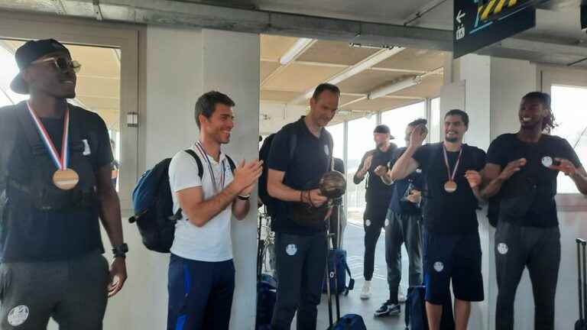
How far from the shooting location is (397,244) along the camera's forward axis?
413 cm

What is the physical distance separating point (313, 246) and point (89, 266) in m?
1.29

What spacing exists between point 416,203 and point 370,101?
505 centimetres

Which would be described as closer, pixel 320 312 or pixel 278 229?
pixel 278 229

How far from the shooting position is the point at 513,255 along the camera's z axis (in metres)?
2.74

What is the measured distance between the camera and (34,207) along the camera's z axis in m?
1.48

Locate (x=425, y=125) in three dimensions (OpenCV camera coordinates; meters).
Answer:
(1.05, -0.31, 3.15)

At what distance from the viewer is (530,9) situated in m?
1.92

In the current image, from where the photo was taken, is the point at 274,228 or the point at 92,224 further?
the point at 274,228

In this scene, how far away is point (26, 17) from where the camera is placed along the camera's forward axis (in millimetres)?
2689

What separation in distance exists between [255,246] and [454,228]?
4.72 feet

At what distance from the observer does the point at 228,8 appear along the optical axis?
2727 millimetres

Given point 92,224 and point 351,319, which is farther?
point 351,319

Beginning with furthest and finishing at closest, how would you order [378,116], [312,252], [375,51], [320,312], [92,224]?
[378,116]
[375,51]
[320,312]
[312,252]
[92,224]

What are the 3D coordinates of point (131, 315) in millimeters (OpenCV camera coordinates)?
(-1215, 1130, 2961)

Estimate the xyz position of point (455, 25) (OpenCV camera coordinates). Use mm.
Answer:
(1037, -890, 2525)

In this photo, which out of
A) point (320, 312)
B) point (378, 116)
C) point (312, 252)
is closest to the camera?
point (312, 252)

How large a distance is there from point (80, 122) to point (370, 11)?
2223 mm

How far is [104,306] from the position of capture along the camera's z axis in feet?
5.36

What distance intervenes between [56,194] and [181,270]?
2.19 feet

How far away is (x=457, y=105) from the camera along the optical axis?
3.73m

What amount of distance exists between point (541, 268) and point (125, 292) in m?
2.97

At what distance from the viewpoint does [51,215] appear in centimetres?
150
